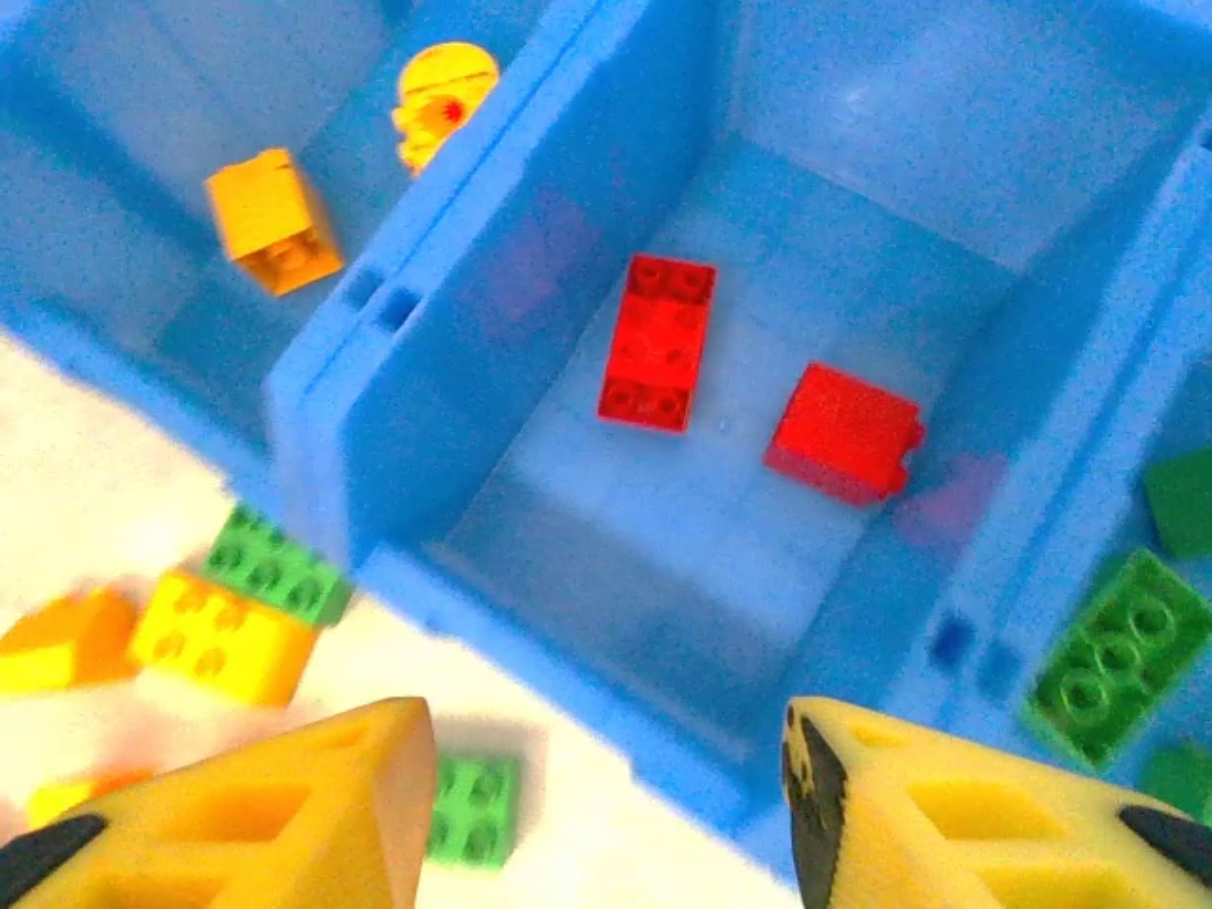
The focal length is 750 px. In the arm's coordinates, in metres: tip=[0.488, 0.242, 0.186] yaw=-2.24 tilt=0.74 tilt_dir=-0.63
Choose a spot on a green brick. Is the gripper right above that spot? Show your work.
Green brick: at (1139, 635)
Going straight down, the gripper lands at: (624, 700)
Offset right in the picture ~ 0.158 m
Offset up in the picture ~ 0.016 m
Picture right, in the arm's axes = (cos(yaw), sin(yaw)) = (cos(-2.24), sin(-2.24)) = (-0.620, -0.784)
Picture up, in the arm's axes = (-sin(yaw), cos(yaw)) = (0.784, -0.620)
Move = offset right * picture right + offset up * picture up = 0.158 * (-0.620, -0.784) + 0.016 * (0.784, -0.620) = (-0.085, -0.134) m
Goal = tip + move = (0.488, 0.242) + (-0.085, -0.134) = (0.403, 0.108) m
Distance to move = sqrt((-0.085)**2 + (-0.134)**2) = 0.159 m
Lined up (within 0.02 m)? 0.159 >= 0.02, so no
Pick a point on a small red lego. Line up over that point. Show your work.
Small red lego: at (843, 436)
Going straight down, the gripper lands at: (624, 700)
Offset right in the picture ~ 0.072 m
Offset up in the picture ~ 0.080 m
Picture right, in the arm's axes = (cos(yaw), sin(yaw)) = (cos(-2.24), sin(-2.24)) = (-0.620, -0.784)
Picture up, in the arm's axes = (-sin(yaw), cos(yaw)) = (0.784, -0.620)
Move = offset right * picture right + offset up * picture up = 0.072 * (-0.620, -0.784) + 0.080 * (0.784, -0.620) = (0.018, -0.106) m
Goal = tip + move = (0.488, 0.242) + (0.018, -0.106) = (0.506, 0.136) m
Distance to move = sqrt(0.018**2 + (-0.106)**2) = 0.108 m
Lined up before moving (within 0.02 m)? 0.108 >= 0.02, so no
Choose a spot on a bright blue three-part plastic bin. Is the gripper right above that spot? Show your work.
Bright blue three-part plastic bin: at (944, 199)
Going straight down, the gripper lands at: (624, 700)
Offset right in the picture ~ 0.116 m
Offset up in the picture ~ 0.167 m
Picture right, in the arm's axes = (cos(yaw), sin(yaw)) = (cos(-2.24), sin(-2.24)) = (-0.620, -0.784)
Picture up, in the arm's axes = (-sin(yaw), cos(yaw)) = (0.784, -0.620)
Move = offset right * picture right + offset up * picture up = 0.116 * (-0.620, -0.784) + 0.167 * (0.784, -0.620) = (0.059, -0.194) m
Goal = tip + move = (0.488, 0.242) + (0.059, -0.194) = (0.547, 0.048) m
Distance to move = sqrt(0.059**2 + (-0.194)**2) = 0.203 m
Lined up (within 0.02 m)? 0.203 >= 0.02, so no
